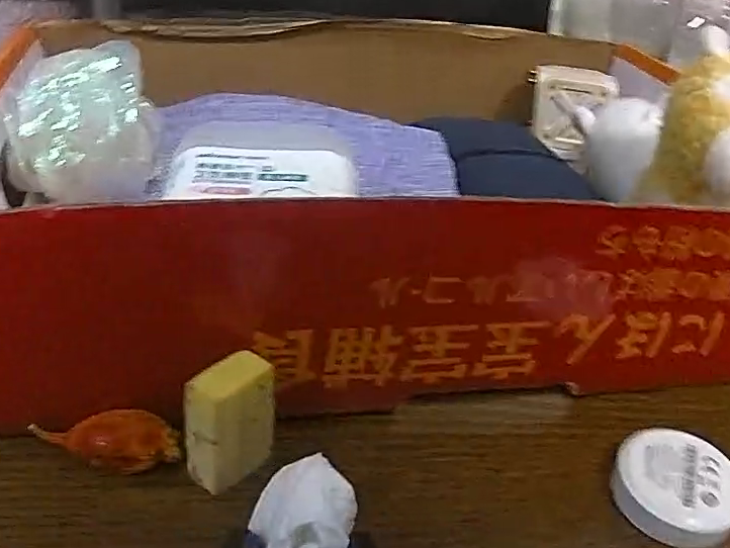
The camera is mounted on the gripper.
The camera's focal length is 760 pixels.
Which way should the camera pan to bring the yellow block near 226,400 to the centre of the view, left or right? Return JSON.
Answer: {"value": "left"}
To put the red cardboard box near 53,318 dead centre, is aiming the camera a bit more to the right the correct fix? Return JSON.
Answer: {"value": "no"}
